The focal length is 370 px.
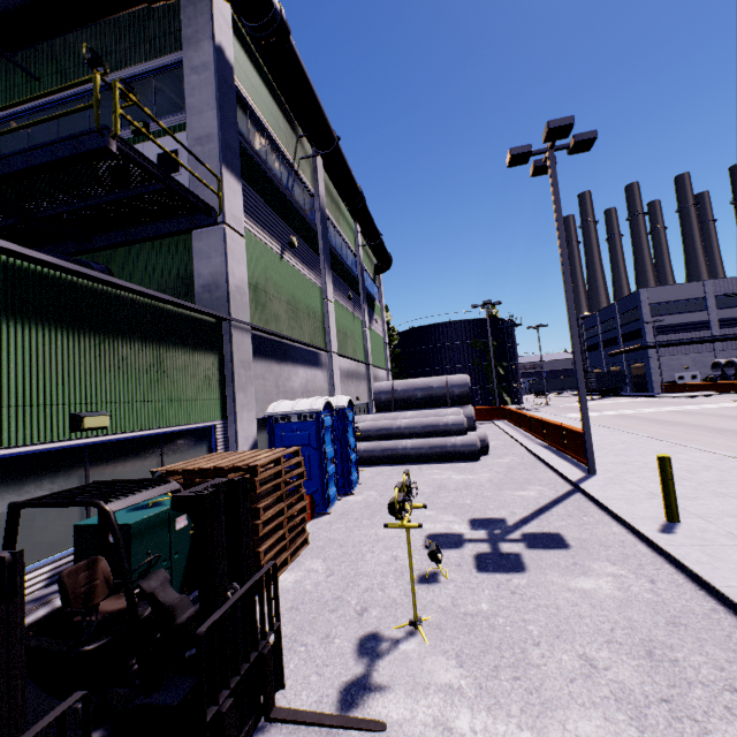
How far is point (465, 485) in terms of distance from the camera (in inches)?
434

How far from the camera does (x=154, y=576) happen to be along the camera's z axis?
3367 mm

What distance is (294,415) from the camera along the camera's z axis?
31.8ft

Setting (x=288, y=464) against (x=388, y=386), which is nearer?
(x=288, y=464)

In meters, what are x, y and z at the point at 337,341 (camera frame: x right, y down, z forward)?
(-1.56, -1.38, 18.86)

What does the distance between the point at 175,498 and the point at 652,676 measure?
15.4ft

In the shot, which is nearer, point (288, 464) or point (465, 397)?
point (288, 464)

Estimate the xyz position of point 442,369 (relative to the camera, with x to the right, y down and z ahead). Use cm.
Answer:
(1009, 8, 5006)

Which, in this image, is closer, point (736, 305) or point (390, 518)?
point (390, 518)

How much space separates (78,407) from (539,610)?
274 inches

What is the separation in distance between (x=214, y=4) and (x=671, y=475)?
51.0ft

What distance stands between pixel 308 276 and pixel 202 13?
8.22 metres

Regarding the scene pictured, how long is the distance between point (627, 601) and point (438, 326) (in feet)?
154

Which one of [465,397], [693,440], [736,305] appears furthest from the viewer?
[736,305]

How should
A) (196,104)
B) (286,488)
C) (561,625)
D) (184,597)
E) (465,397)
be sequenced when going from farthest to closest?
(465,397) > (196,104) > (286,488) > (561,625) > (184,597)

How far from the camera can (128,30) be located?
1066 centimetres

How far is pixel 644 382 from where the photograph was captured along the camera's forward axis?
55.5 meters

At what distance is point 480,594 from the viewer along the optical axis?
5.13 metres

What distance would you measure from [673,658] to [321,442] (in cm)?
725

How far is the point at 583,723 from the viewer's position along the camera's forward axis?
3080 mm

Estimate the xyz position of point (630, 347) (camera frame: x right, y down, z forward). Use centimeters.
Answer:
(3912, -318, 5503)

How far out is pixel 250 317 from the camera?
1055 centimetres

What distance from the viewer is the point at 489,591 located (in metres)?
5.20
